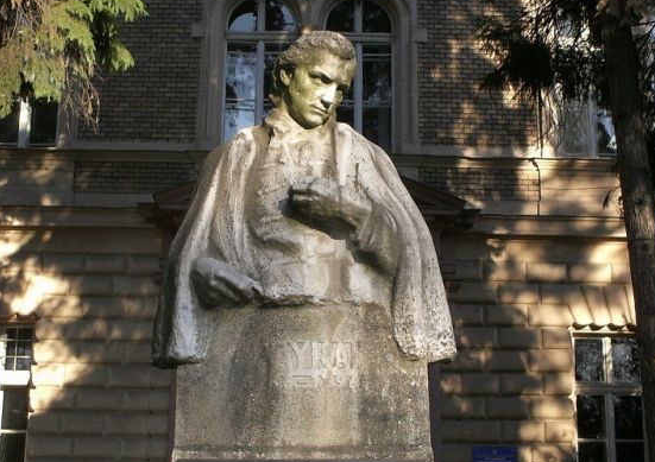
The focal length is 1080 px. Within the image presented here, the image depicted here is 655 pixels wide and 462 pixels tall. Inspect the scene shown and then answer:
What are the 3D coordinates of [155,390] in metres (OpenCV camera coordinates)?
(-2.28, 2.11, 14.24)

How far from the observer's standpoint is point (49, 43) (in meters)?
10.3

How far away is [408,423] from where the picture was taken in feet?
13.9

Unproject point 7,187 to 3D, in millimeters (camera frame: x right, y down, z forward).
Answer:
(-4463, -614, 15034)

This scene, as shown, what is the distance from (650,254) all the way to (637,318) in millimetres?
611

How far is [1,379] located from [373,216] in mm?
11250

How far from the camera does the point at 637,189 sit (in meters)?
10.0

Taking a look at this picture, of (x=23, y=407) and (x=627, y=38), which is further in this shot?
(x=23, y=407)

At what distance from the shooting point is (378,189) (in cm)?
455

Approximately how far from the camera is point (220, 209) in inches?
178

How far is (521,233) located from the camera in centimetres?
1492

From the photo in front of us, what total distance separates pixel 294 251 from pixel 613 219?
11426mm

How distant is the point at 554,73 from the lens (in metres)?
12.3

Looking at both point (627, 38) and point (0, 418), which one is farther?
point (0, 418)

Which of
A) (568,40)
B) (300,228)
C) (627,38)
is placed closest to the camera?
(300,228)

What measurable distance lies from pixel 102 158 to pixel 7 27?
15.1 ft

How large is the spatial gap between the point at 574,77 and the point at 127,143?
6.32 meters

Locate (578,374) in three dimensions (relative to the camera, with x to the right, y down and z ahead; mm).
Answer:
(3453, 1980, 14855)

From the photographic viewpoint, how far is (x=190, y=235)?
4465mm

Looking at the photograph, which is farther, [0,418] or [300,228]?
[0,418]

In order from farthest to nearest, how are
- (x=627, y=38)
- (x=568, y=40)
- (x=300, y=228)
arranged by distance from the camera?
(x=568, y=40), (x=627, y=38), (x=300, y=228)

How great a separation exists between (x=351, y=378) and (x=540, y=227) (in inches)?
437

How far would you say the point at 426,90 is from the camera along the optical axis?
1560cm
